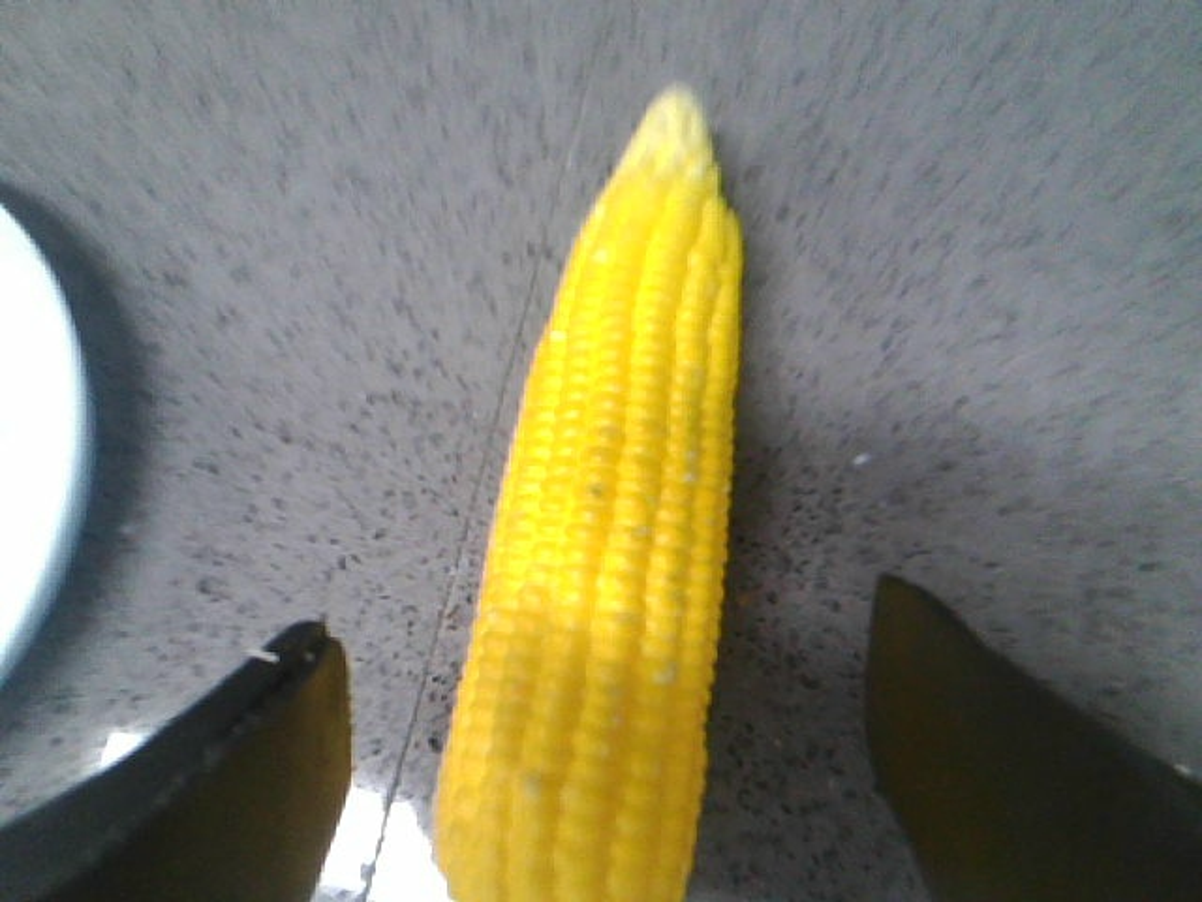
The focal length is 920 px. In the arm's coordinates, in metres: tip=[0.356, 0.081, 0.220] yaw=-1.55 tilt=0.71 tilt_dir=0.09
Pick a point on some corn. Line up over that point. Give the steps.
Corn: at (573, 762)
Spot straight below the gripper: (635, 705)
Error right in the picture ~ -0.011 m
Error up in the picture ~ -0.009 m
Picture right, in the arm's axes = (cos(yaw), sin(yaw)) = (cos(-1.55), sin(-1.55)) = (0.021, -1.000)
Picture up, in the arm's axes = (-sin(yaw), cos(yaw)) = (1.000, 0.021)
Move = error right * picture right + error up * picture up = -0.011 * (0.021, -1.000) + (-0.009) * (1.000, 0.021) = (-0.009, 0.011) m
Target = tip + move = (0.356, 0.081) + (-0.009, 0.011) = (0.347, 0.092) m
Length of the move = sqrt((-0.009)**2 + 0.011**2) = 0.014 m
Lined up to begin with (within 0.02 m)? 0.014 < 0.02, so yes
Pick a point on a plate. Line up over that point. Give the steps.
Plate: at (44, 386)
Spot straight below the gripper: (635, 705)
Error right in the picture ~ -0.139 m
Error up in the picture ~ 0.079 m
Picture right, in the arm's axes = (cos(yaw), sin(yaw)) = (cos(-1.55), sin(-1.55)) = (0.021, -1.000)
Picture up, in the arm's axes = (-sin(yaw), cos(yaw)) = (1.000, 0.021)
Move = error right * picture right + error up * picture up = -0.139 * (0.021, -1.000) + 0.079 * (1.000, 0.021) = (0.076, 0.141) m
Target = tip + move = (0.356, 0.081) + (0.076, 0.141) = (0.432, 0.222) m
Length of the move = sqrt(0.076**2 + 0.141**2) = 0.160 m
Lined up to begin with (within 0.02 m)? 0.160 >= 0.02, so no
